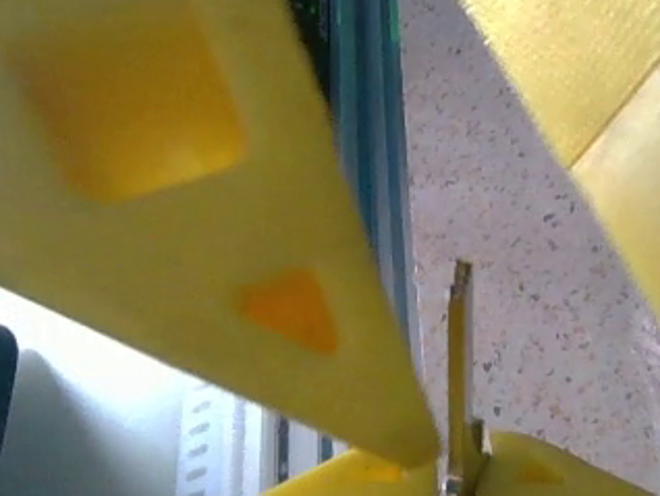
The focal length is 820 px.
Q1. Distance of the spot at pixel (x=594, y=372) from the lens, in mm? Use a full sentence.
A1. Along the camera's viewing axis, the spot at pixel (x=594, y=372) is 257 mm out.

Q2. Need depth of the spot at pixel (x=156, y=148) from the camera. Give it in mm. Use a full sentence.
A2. The spot at pixel (x=156, y=148) sits 49 mm from the camera.

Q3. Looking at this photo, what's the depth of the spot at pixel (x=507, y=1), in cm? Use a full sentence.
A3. The spot at pixel (x=507, y=1) is at a depth of 7.8 cm.

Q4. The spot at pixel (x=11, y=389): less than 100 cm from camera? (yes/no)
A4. Yes

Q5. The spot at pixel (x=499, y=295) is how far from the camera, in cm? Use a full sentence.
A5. Along the camera's viewing axis, the spot at pixel (x=499, y=295) is 30.0 cm out.

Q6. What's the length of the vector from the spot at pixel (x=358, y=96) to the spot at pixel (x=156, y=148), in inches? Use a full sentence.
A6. The distance of the spot at pixel (x=358, y=96) from the spot at pixel (x=156, y=148) is about 14.7 in.

